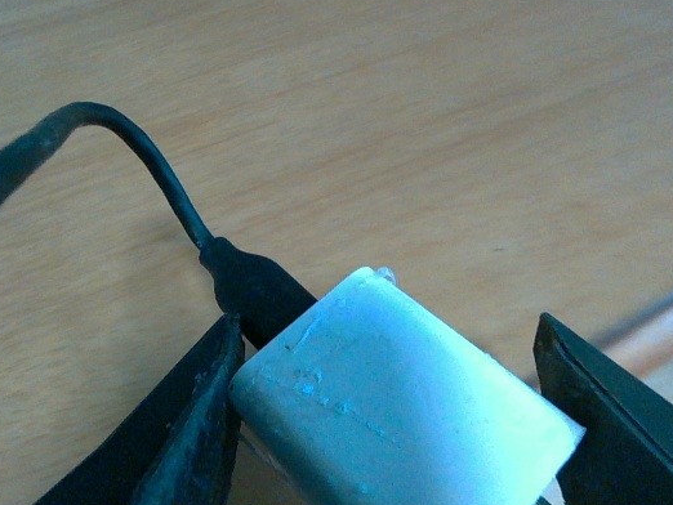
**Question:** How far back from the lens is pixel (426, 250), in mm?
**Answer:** It's about 159 mm away.

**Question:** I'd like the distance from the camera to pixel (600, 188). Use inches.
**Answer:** Somewhere near 6.9 in.

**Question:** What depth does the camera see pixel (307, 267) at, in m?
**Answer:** Depth: 0.156 m.

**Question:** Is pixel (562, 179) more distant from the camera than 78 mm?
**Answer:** Yes.

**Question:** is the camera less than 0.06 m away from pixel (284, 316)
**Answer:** No.

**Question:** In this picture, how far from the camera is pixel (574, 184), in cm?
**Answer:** 17.5 cm from the camera.

